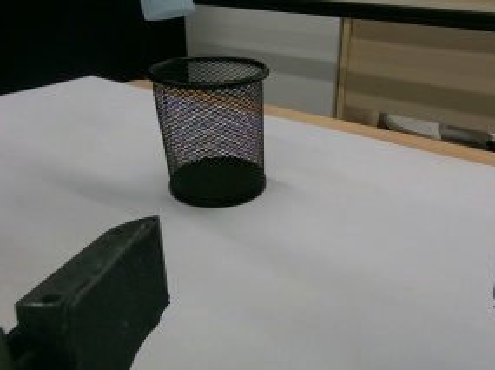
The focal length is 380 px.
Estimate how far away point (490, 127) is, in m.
1.339
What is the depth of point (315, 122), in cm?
53.5
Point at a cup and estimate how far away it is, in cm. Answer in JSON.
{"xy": [211, 131], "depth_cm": 26.7}
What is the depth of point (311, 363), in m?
0.183
